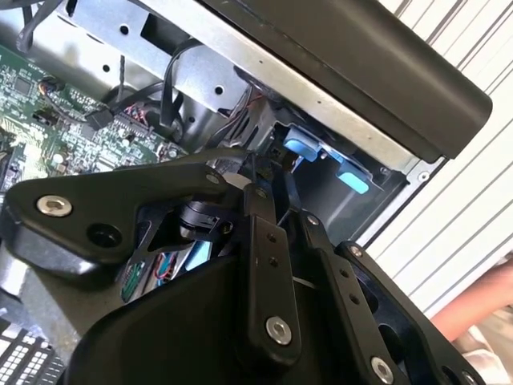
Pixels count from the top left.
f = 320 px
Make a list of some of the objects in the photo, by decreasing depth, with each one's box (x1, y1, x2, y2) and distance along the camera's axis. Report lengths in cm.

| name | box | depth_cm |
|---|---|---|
| green circuit board | [0, 47, 185, 192] | 28.1 |
| black cable | [100, 84, 136, 107] | 27.9 |
| black cable | [111, 82, 164, 115] | 26.1 |
| black cable | [39, 80, 86, 124] | 25.0 |
| black cable | [160, 38, 202, 128] | 20.3 |
| blue plastic latch | [337, 161, 370, 194] | 15.1 |
| blue plastic latch | [284, 128, 320, 162] | 14.4 |

